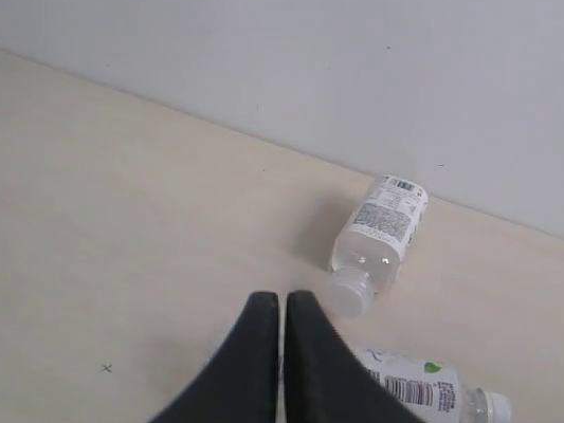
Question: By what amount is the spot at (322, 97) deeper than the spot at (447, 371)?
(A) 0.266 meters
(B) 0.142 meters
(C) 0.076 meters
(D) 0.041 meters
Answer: A

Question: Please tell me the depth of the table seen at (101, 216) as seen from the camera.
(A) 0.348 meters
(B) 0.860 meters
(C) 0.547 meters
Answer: C

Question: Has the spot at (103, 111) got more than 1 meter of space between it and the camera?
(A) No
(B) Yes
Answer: A

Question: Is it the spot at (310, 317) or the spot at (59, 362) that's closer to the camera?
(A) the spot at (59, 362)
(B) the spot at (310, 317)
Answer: B

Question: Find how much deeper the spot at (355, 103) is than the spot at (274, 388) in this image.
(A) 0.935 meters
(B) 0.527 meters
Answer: B

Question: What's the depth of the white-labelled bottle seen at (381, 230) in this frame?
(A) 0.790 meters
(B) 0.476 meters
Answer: B

